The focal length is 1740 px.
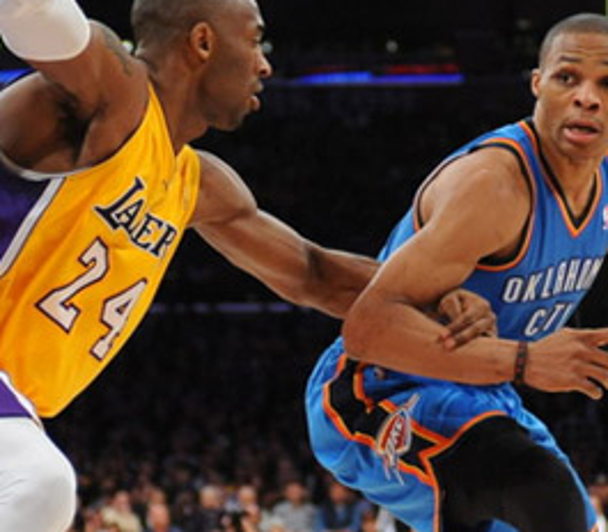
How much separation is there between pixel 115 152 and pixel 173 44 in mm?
343

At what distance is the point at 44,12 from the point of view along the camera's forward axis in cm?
312

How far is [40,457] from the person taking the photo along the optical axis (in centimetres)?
322

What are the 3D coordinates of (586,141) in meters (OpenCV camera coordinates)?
(0.64, -0.28, 3.96)

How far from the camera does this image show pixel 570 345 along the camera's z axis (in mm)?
3432

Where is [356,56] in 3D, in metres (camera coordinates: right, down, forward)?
(0.83, -3.31, 27.61)

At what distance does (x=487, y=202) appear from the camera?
387 centimetres

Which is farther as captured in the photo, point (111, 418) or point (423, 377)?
point (111, 418)

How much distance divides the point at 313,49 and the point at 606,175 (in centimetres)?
2498

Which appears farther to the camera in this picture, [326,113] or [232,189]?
[326,113]

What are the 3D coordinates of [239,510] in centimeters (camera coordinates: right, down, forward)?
(-58, 220, 1566)

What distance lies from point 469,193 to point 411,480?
723mm

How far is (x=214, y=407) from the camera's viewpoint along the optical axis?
24.2m

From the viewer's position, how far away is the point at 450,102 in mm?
27115

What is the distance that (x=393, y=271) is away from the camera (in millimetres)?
3767

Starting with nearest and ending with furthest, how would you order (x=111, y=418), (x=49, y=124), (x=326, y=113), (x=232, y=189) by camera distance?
1. (x=49, y=124)
2. (x=232, y=189)
3. (x=111, y=418)
4. (x=326, y=113)

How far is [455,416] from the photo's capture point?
13.1ft

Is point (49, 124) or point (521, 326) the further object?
point (521, 326)

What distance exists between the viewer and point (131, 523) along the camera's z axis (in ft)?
51.0

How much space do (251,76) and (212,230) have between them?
22.3 inches

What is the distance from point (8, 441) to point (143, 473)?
52.7 ft

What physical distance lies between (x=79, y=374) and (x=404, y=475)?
86cm

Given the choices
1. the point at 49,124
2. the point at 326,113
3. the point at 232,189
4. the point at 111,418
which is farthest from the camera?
the point at 326,113
